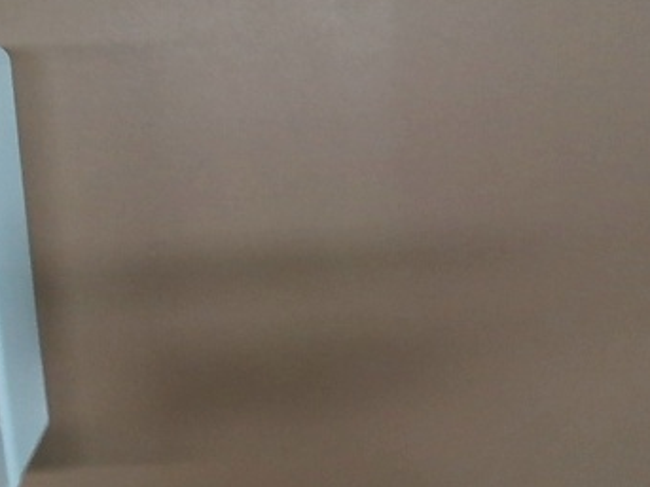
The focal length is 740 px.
Q: Say how much deeper the spot at (234, 264) sits than the spot at (10, 432). [centimetres]
A: 7.9 cm.
Q: 110 cm: is the spot at (234, 228) farther than that from the camera?
A: No.
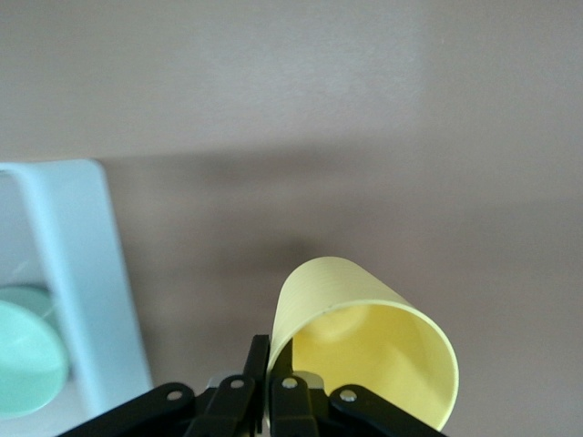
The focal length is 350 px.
Q: 37 cm: is the spot at (313, 279) farther than that from the camera?
A: No.
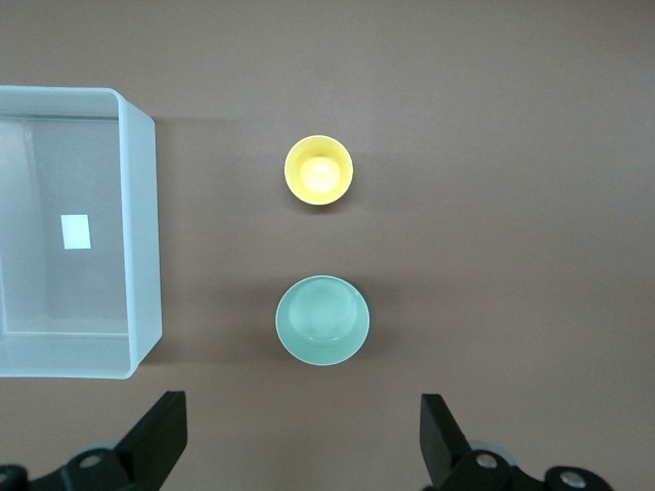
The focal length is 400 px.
Q: 99 cm: is the spot at (101, 255) farther than that from the camera?
A: No.
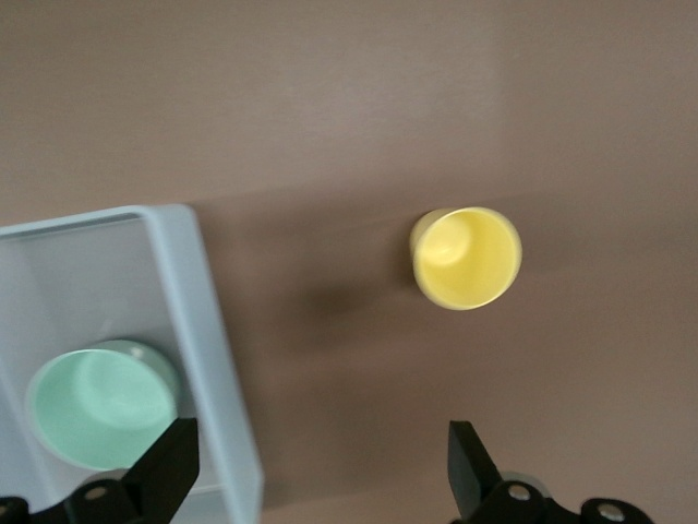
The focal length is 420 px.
Q: 66 cm: is the spot at (538, 271) farther than that from the camera?
A: No.
